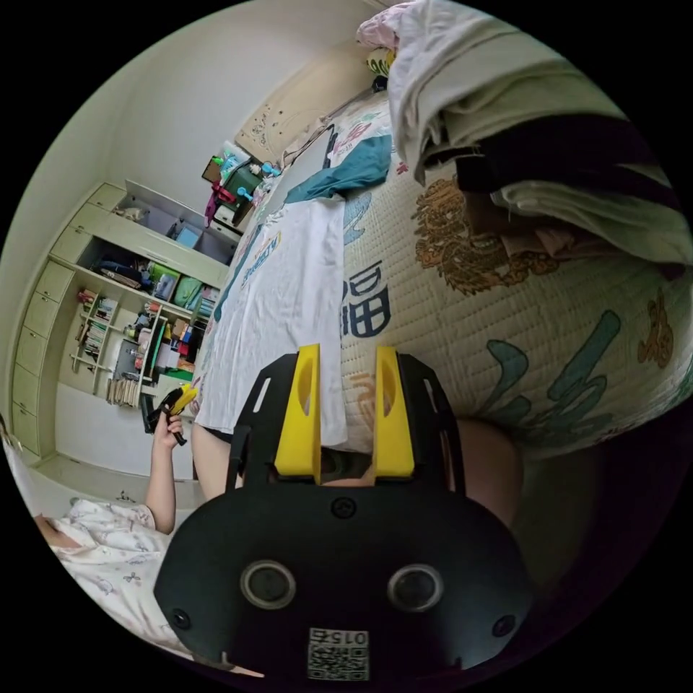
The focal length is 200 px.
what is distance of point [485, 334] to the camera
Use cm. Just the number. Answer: 14.0
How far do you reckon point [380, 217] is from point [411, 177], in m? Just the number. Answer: 0.088
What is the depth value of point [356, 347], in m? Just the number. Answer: 0.221
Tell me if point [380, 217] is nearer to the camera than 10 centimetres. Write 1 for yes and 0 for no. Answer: 0
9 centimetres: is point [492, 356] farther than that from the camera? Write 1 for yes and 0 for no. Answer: 1
